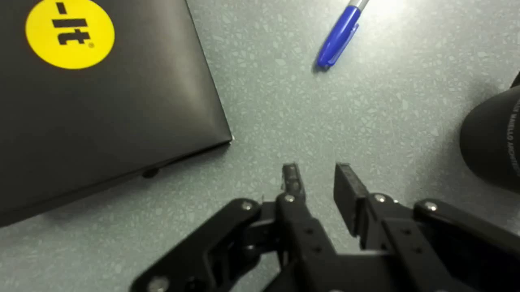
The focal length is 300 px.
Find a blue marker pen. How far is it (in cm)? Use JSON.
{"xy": [345, 27], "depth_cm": 23.2}
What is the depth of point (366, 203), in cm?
12.4
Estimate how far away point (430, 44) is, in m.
0.242
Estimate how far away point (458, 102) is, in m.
0.242
